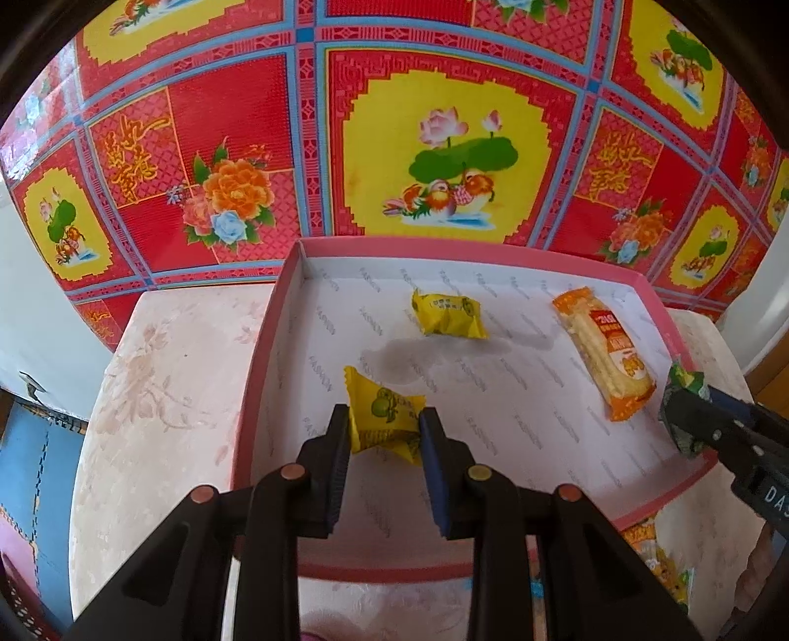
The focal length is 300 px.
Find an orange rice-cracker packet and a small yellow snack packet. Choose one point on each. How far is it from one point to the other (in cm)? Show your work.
Orange rice-cracker packet: at (604, 355), depth ≈ 14.4 cm
Small yellow snack packet: at (382, 419), depth ≈ 10.7 cm
Difference across the image ≈ 13.3 cm
Depth difference = 14.4 - 10.7 = 3.7 cm
Straight-line distance = √(difference across the image² + depth difference²) = √(13.3² + 3.7²) = 13.8 cm
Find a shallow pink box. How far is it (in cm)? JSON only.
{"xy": [262, 355], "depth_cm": 12.8}
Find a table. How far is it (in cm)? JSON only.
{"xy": [163, 395], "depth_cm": 13.8}
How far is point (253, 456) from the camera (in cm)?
10.8
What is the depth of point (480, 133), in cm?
12.4
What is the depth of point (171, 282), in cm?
18.9
